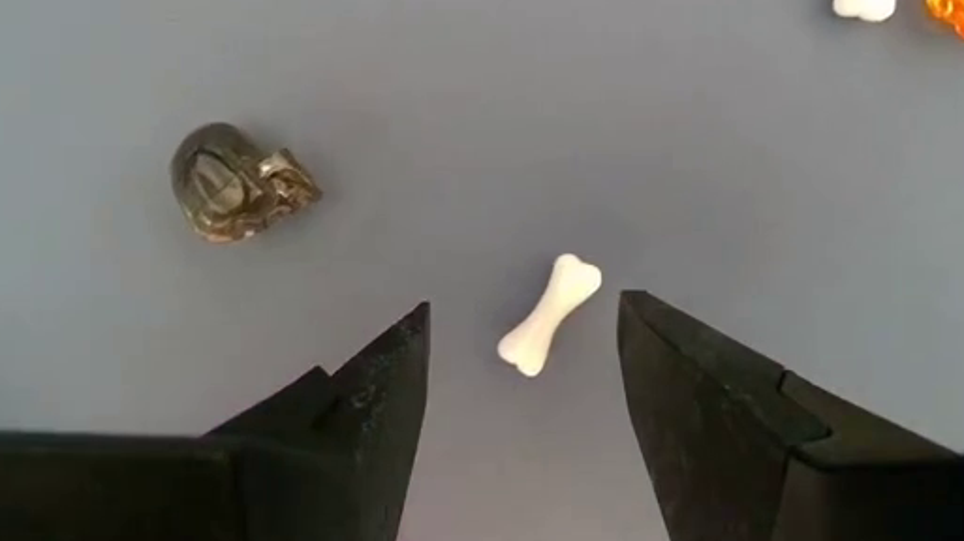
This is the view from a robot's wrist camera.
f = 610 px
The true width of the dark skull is 21 mm.
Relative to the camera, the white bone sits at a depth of 116 mm.
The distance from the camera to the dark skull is 105 mm.
